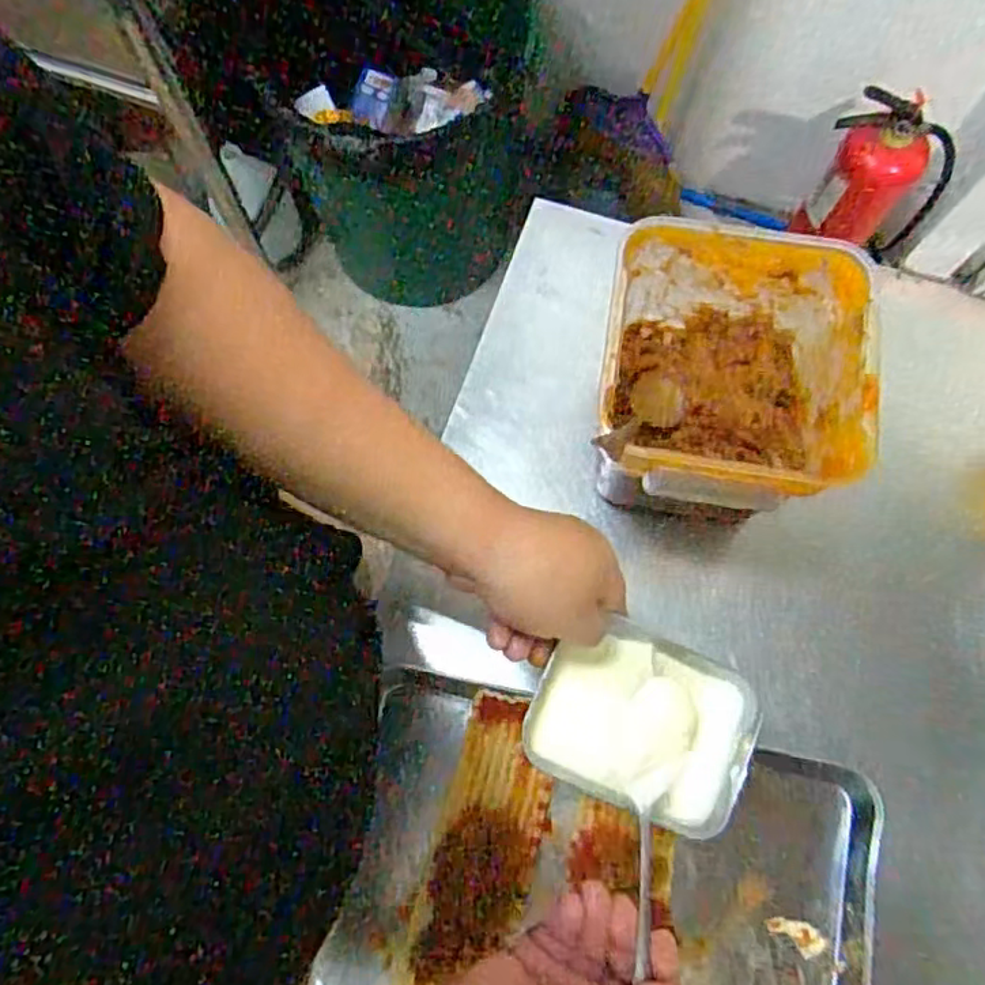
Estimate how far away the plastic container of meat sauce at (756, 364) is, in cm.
56.7
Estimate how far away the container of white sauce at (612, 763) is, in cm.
47.6
